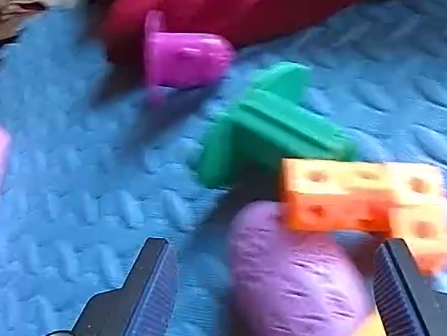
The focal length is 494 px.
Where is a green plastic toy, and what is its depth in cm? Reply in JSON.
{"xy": [268, 132], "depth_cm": 20.9}
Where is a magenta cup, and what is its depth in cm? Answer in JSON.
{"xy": [180, 56], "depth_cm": 27.7}
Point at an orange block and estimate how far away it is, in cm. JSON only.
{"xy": [364, 208], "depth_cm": 18.0}
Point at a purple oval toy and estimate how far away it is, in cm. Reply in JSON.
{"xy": [292, 301], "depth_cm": 16.2}
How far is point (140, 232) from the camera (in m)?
0.242
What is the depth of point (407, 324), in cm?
8.7
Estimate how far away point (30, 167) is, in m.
0.311
